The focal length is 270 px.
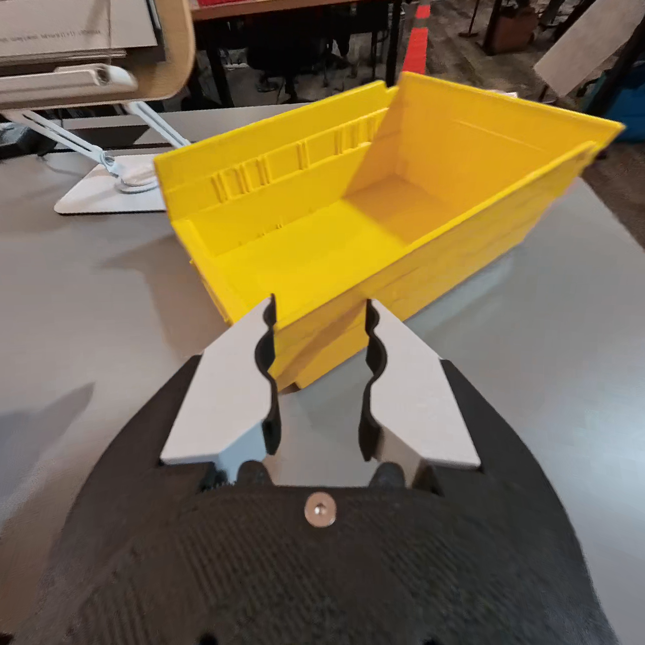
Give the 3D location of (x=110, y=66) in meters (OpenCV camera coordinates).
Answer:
(-0.185, -0.223, 0.235)

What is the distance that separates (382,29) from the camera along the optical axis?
1.26 m

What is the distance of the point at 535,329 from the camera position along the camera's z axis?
0.715ft

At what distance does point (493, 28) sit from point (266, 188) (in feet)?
14.84

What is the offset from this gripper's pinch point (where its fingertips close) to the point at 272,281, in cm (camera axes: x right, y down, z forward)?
(-5.0, -2.7, 11.7)

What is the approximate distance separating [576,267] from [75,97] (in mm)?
497

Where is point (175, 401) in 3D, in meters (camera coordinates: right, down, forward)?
(-0.041, 0.022, 0.075)

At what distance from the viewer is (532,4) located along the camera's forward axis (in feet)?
10.60

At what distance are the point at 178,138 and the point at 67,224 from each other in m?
0.19

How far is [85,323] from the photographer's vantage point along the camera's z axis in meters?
0.26

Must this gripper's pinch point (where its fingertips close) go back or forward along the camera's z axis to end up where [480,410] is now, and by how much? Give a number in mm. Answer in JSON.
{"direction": "back", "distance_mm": 79}

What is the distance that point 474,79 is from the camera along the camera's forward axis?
259.5 centimetres

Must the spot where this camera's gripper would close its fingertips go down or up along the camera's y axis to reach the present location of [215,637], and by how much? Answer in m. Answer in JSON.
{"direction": "down", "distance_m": 0.057}

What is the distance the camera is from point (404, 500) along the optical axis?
5.1 centimetres

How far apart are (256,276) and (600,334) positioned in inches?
11.64

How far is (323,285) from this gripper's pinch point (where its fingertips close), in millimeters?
111

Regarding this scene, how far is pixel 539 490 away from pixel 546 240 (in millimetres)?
307

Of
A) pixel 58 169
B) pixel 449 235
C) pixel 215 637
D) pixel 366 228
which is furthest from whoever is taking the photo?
pixel 58 169

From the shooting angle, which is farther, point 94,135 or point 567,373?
point 94,135

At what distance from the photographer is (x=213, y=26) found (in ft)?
4.38

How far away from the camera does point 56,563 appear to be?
4.6 cm

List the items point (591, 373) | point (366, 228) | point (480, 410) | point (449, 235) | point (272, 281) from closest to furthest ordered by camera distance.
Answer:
1. point (480, 410)
2. point (449, 235)
3. point (591, 373)
4. point (272, 281)
5. point (366, 228)

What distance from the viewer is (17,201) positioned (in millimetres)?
414

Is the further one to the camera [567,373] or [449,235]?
[567,373]

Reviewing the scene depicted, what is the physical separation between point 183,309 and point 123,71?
0.22m

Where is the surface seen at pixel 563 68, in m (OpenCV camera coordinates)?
(1.525, -1.603, 1.709)

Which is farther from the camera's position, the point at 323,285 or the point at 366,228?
the point at 366,228
